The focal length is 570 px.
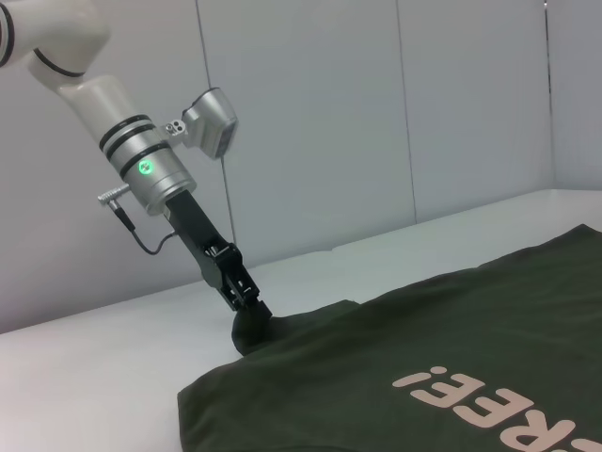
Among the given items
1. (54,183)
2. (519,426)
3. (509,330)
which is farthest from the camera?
(54,183)

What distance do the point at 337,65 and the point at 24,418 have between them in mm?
749

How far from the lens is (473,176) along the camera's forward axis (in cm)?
119.8

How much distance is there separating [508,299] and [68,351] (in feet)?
1.652

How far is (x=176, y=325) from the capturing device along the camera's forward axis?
0.709m

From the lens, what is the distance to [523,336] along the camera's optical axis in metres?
0.523

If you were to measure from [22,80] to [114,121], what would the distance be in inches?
12.36

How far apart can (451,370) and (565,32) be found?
1.006 metres

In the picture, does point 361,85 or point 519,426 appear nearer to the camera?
point 519,426

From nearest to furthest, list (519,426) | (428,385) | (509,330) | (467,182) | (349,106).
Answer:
1. (519,426)
2. (428,385)
3. (509,330)
4. (349,106)
5. (467,182)

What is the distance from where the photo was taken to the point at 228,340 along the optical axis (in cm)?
63.3

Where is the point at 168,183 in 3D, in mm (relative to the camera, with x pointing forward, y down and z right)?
(566, -45, -136)

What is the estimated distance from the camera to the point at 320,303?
71.5 centimetres

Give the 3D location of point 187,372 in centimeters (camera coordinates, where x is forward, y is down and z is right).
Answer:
(56.3, 14.2, -11.7)

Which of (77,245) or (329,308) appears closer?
(329,308)

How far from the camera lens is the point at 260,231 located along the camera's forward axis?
975 millimetres

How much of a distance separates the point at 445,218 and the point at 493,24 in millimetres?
420

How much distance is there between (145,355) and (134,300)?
0.790 ft

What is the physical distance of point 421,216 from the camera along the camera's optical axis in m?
1.142

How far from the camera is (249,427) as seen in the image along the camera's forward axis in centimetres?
42.2

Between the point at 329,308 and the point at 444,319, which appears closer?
the point at 444,319

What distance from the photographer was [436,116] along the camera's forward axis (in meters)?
1.138

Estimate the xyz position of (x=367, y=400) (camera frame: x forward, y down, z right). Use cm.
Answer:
(44.2, 13.3, 4.7)
